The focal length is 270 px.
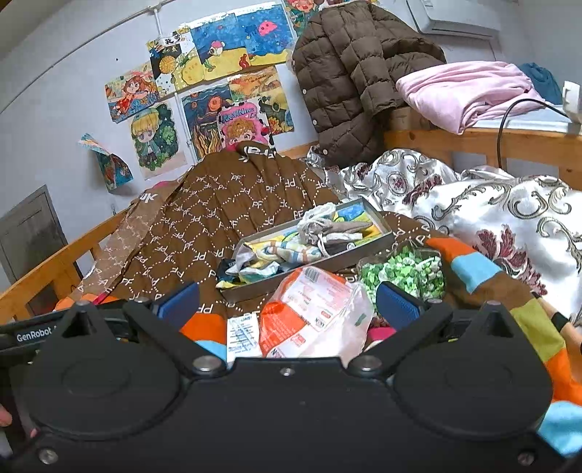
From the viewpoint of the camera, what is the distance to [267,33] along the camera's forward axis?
1.27m

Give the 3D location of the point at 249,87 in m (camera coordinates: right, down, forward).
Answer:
(-0.247, -0.828, 1.336)

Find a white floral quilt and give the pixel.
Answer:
(509, 226)

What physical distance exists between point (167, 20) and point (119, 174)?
3.235ft

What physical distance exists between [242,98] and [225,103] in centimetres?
9.3

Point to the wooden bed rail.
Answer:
[509, 140]

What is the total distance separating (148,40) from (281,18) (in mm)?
812

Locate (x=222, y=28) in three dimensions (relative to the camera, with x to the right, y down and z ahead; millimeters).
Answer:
(-416, -1215, 1201)

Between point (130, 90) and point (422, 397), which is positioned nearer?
point (422, 397)

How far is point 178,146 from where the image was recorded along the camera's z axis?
132.6 cm

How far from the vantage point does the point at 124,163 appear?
1.26 m

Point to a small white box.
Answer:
[242,337]

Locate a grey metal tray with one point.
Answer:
[367, 251]

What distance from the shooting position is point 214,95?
1.31m

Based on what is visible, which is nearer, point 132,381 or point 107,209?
point 132,381

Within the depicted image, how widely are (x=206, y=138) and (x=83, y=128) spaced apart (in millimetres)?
812

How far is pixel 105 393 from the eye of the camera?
0.04 meters

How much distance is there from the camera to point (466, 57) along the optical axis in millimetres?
1437

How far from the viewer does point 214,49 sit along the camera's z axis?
1230mm

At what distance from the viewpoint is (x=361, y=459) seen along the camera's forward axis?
33 millimetres
